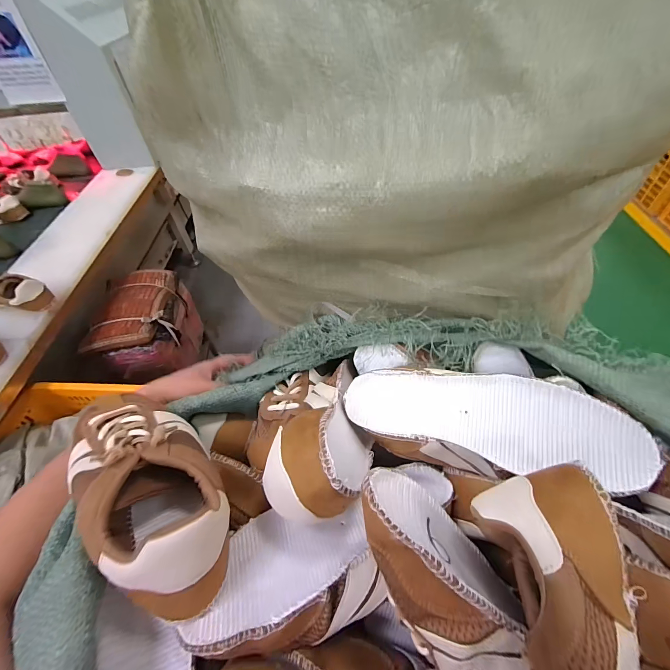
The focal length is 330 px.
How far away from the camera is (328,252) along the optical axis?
0.329 metres

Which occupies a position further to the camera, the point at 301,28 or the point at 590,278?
the point at 590,278

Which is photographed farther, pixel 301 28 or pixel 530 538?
pixel 301 28

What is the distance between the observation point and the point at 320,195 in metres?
0.287

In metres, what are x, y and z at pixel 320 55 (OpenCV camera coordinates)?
(-0.012, -0.226, 0.266)

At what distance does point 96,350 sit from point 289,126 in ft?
3.335

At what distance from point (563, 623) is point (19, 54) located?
1.975 metres

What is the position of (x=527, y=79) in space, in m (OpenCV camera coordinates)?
(0.131, -0.174, 0.224)

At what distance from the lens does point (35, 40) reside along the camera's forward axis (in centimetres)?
115.1

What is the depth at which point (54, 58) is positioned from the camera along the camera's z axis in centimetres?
120.6

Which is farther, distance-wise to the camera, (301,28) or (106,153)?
(106,153)

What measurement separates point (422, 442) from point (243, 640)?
0.186m

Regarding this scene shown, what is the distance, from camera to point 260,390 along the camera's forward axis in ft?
1.258

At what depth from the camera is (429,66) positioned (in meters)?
0.249

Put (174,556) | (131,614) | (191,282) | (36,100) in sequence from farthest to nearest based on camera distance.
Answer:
(191,282) → (36,100) → (131,614) → (174,556)

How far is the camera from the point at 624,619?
0.169 meters

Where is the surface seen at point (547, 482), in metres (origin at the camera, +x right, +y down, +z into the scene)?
(0.131, 0.090, 0.202)

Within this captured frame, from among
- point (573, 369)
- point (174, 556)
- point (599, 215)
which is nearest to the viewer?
point (174, 556)

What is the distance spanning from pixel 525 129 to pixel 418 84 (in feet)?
0.289

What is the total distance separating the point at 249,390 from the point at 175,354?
894mm

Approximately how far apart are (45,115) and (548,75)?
1.888 metres

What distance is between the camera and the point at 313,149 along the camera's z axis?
0.945 ft

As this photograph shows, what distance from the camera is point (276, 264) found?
14.10 inches
